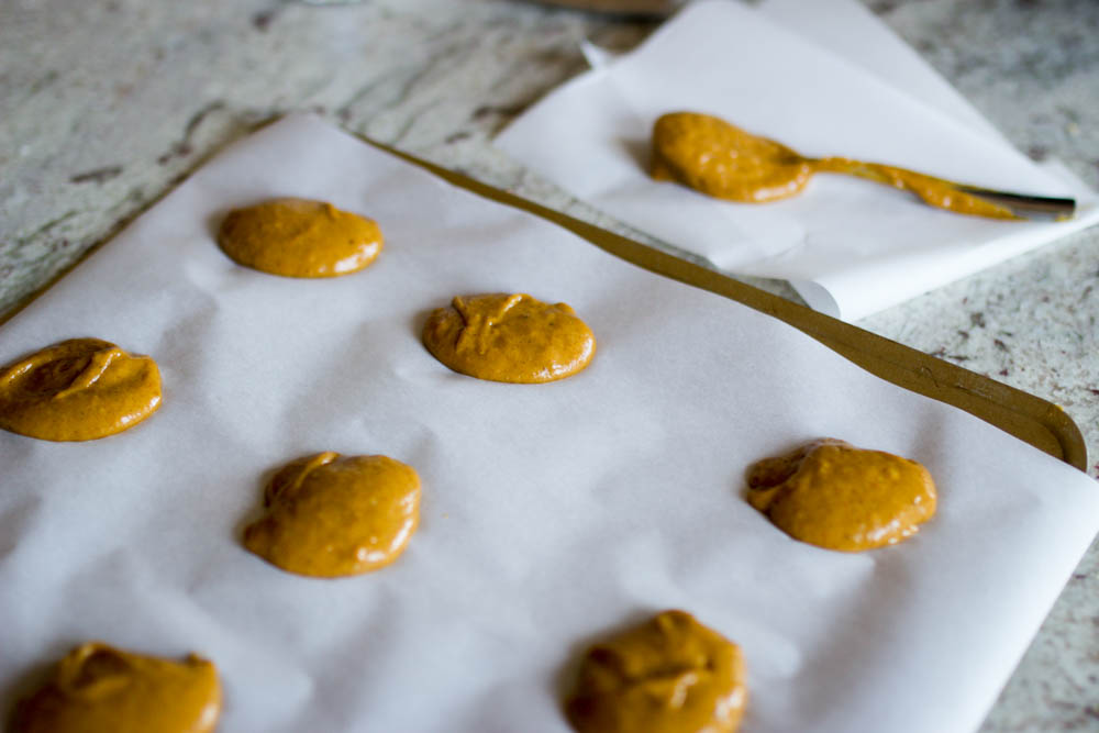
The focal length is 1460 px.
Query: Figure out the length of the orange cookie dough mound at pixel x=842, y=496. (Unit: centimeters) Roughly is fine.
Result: 6
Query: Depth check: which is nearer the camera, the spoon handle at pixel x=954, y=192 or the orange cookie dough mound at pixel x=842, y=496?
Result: orange cookie dough mound
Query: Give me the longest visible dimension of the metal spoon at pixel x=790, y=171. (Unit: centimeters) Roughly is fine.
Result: 16
